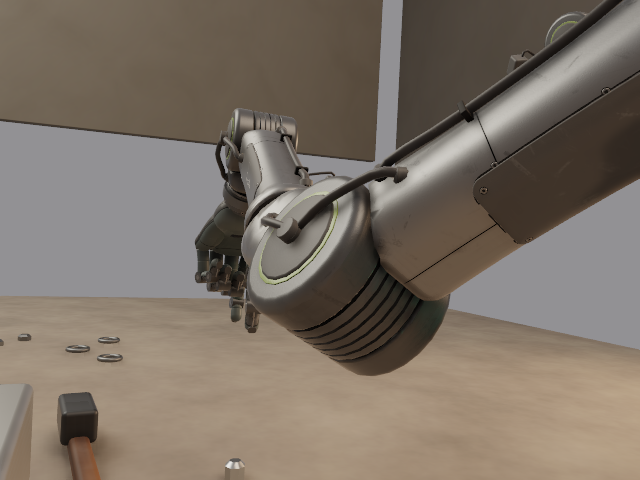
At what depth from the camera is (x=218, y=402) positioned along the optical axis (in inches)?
43.61

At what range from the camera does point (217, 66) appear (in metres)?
3.09

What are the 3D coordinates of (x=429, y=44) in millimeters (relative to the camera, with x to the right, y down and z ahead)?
(625, -1116, 3208)

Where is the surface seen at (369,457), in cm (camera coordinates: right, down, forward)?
(7.5, 33.2, 85.7)

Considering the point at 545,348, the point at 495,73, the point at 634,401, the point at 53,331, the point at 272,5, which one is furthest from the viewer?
the point at 272,5

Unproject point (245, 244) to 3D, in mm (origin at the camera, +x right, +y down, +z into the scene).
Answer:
(-59, 4, 447)

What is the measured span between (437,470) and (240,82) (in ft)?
8.82

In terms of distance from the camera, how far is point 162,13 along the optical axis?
9.786 ft

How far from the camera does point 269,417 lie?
3.375ft

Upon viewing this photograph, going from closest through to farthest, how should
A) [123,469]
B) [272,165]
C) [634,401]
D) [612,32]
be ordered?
[612,32], [272,165], [123,469], [634,401]

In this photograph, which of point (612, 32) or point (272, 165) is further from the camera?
point (272, 165)

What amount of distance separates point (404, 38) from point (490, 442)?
300.3 centimetres

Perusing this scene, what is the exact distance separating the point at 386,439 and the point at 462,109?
0.76m

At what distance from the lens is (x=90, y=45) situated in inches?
112.48

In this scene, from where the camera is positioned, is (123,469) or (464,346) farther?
(464,346)

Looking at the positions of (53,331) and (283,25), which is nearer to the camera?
(53,331)

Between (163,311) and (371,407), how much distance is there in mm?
1518

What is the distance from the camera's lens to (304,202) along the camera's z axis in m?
0.37

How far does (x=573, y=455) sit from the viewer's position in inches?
35.83

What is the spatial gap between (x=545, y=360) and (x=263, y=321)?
107.2 centimetres

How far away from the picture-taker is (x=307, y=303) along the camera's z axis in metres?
0.32

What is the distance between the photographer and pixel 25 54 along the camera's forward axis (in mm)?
2751

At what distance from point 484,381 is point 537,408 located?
22.9 centimetres
